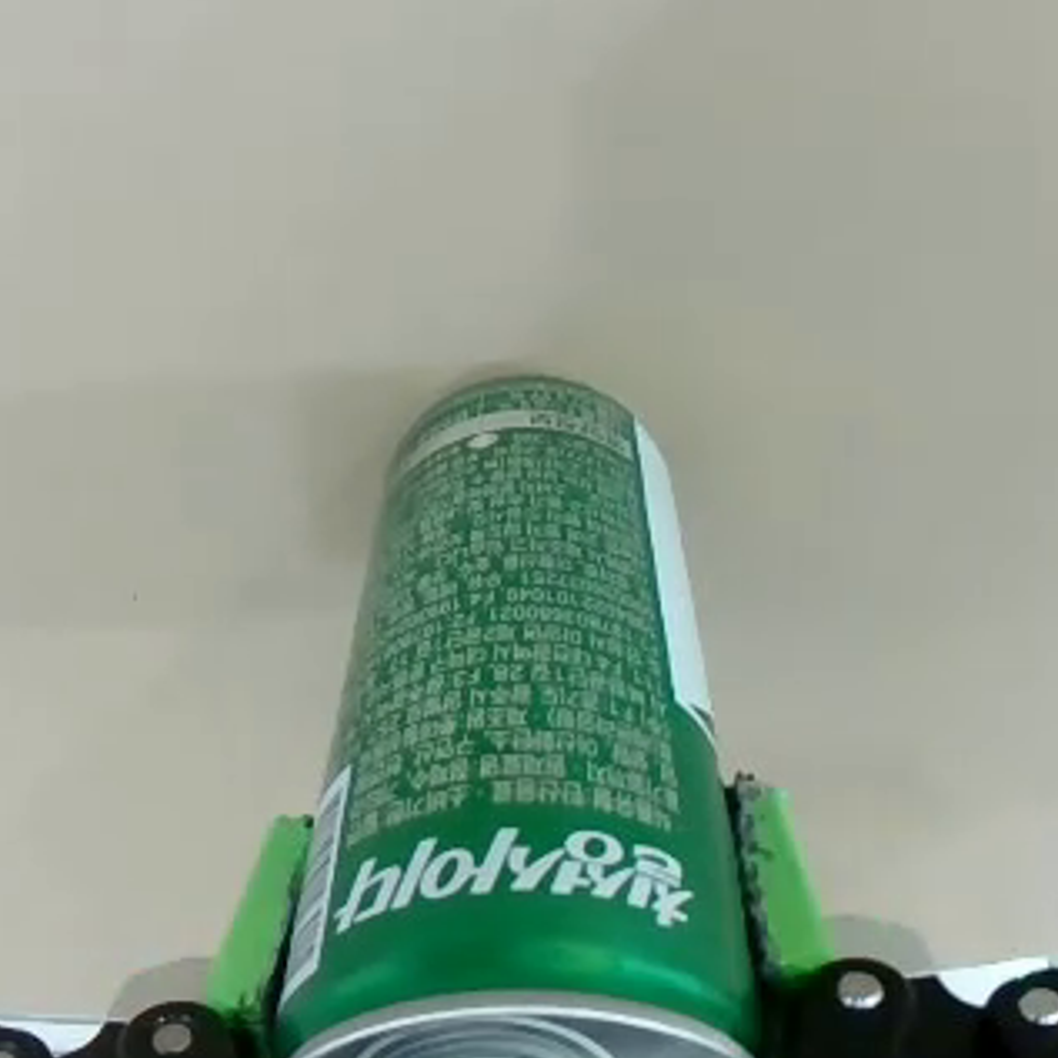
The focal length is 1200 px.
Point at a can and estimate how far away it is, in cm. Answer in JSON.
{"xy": [512, 1022], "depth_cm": 9.8}
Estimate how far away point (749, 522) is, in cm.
23.3
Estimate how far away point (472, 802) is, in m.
0.114
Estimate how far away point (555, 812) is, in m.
0.113
